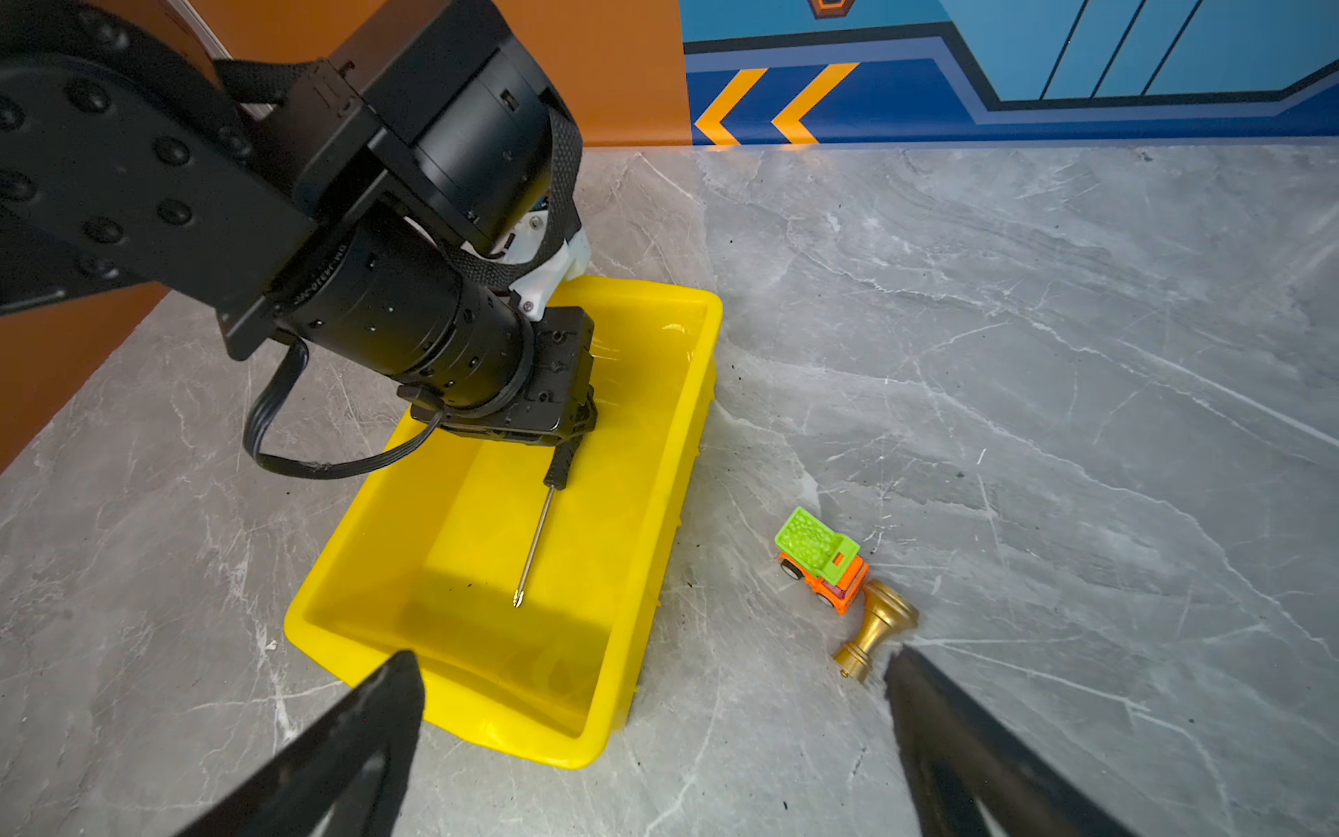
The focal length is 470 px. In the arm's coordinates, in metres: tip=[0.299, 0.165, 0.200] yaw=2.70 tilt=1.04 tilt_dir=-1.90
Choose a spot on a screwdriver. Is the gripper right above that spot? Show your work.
Screwdriver: pixel (536, 539)
Where the gripper would land: (725, 714)
Gap right in the image: about -0.116 m
Gap up in the image: about 0.090 m
Image right, in the arm's axes = (cos(yaw), sin(yaw)) = (cos(2.70), sin(2.70)) = (-0.904, 0.427)
Image up, in the arm's axes = (-sin(yaw), cos(yaw)) = (-0.427, -0.904)
Move = gap right * image right + gap up * image up = -0.116 * (-0.904, 0.427) + 0.090 * (-0.427, -0.904) = (0.066, -0.131) m
Goal = tip + move = (0.299, 0.165) + (0.066, -0.131) = (0.365, 0.034) m
Distance to move = sqrt(0.066^2 + (-0.131)^2) = 0.147 m
Lined up (within 0.02 m)? 0.147 >= 0.02, so no
